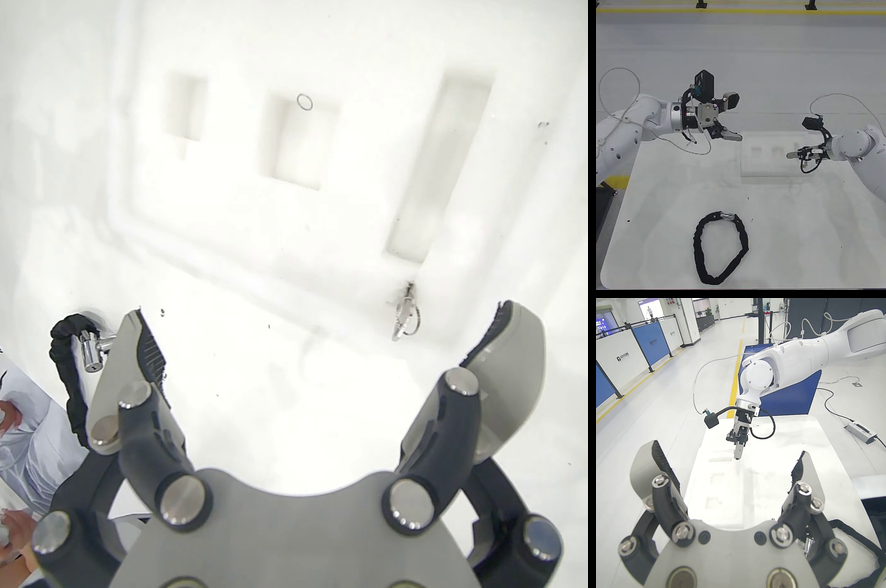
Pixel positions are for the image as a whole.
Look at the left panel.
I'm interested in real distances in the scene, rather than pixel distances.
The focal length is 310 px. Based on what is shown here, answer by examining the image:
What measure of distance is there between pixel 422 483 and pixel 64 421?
83.4 centimetres

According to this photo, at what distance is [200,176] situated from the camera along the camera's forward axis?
0.222 metres

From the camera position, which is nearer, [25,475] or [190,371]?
[190,371]

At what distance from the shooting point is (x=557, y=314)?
0.165 m

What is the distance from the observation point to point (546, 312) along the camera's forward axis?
168mm

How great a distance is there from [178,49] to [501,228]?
0.236 metres

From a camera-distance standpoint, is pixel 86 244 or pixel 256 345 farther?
pixel 86 244

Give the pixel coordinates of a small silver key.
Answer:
(407, 314)

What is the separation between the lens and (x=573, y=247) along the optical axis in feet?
0.506

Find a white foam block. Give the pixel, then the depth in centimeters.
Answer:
[318,250], 19.2 centimeters

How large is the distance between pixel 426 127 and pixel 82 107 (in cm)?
34.4

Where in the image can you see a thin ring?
(305, 102)

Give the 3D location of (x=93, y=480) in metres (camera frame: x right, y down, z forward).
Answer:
(-0.052, 0.048, 0.078)

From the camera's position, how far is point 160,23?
20.2 centimetres

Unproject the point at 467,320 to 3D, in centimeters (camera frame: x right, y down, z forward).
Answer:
(9.3, 1.4, 15.7)

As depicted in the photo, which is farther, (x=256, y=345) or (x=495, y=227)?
(x=256, y=345)

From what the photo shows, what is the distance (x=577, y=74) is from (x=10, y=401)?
1.060 meters

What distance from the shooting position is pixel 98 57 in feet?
0.912

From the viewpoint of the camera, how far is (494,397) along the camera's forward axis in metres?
0.078

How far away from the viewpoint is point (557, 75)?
114 mm
